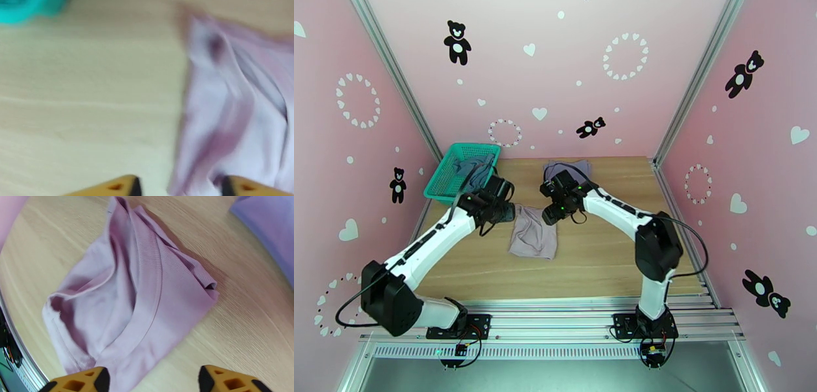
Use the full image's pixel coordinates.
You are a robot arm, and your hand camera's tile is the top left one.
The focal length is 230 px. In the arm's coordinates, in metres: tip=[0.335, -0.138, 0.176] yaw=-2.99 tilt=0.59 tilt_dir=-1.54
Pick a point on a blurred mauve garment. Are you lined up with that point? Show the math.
Blurred mauve garment: at (256, 103)
Spot straight below the gripper: (168, 129)
Gap right in the picture ≈ 0.103 m
Gap up in the picture ≈ 0.029 m
Picture right, in the arm's axes = (cos(yaw), sin(yaw)) = (cos(-2.99), sin(-2.99)) = (-0.989, -0.151)
Picture up, in the arm's axes = (-sin(yaw), cos(yaw)) = (0.151, -0.989)
Move = gap right × picture right + gap up × picture up = 0.103 × (-0.989, -0.151) + 0.029 × (0.151, -0.989) = (-0.097, -0.044) m
Goal = tip + move = (0.335, -0.138) + (-0.097, -0.044) = (0.238, -0.182) m
Distance to move = √((-0.097)² + (-0.044)²) = 0.107 m
Lined up (within 0.02 m)? 0.107 ≥ 0.02, so no
